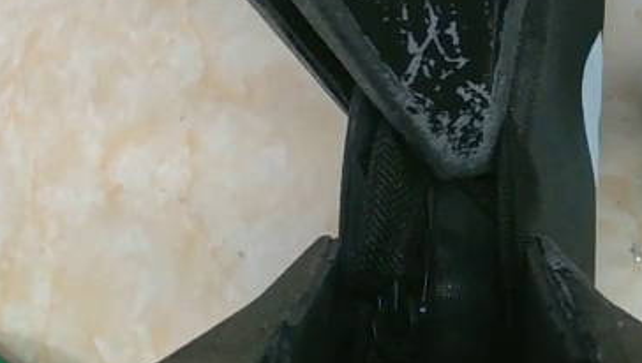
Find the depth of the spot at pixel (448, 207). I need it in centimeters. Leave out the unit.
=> 12.4
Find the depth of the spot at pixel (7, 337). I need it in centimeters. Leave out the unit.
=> 46.5
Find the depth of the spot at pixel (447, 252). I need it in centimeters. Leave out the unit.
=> 12.2
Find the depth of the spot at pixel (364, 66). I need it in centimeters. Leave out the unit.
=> 11.2
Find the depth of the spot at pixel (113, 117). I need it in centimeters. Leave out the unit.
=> 44.6
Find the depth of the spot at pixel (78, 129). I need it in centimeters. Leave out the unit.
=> 45.6
